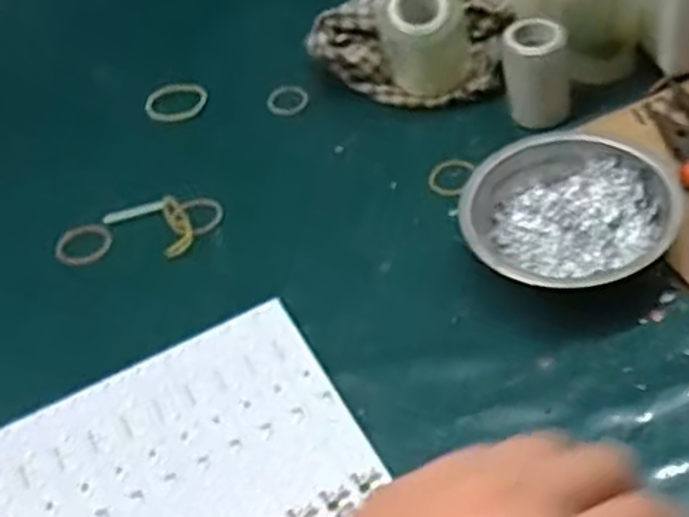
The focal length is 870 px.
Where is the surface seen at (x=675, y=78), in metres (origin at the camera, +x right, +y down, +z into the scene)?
(0.237, -0.132, 0.601)

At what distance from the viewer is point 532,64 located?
0.579 meters

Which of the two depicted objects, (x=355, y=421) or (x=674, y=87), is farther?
(x=674, y=87)

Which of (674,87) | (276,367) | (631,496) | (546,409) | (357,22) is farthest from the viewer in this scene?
(357,22)

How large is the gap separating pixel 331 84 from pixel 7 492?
351mm

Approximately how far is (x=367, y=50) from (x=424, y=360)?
0.879 feet

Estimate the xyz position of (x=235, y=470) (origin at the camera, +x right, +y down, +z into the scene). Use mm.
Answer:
(-53, 110, 469)

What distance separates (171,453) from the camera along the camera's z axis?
1.590ft

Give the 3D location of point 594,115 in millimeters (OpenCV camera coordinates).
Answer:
(179, -105, 614)

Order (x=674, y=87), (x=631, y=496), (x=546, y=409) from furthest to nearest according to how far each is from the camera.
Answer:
(x=674, y=87) → (x=546, y=409) → (x=631, y=496)

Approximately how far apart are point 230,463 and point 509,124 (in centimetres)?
31.1

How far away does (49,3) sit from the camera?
84.9cm

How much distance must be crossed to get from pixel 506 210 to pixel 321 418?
17.4cm

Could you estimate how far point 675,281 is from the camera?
1.590 ft

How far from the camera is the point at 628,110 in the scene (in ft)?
1.970

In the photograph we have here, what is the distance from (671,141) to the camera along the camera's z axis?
0.553 metres

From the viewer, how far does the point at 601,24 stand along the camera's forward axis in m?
0.599

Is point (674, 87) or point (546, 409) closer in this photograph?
point (546, 409)

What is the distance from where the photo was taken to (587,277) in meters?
0.478

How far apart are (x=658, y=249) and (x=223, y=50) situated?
2.190 feet

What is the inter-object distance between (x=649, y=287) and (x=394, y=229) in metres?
0.170

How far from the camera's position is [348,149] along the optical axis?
0.639m
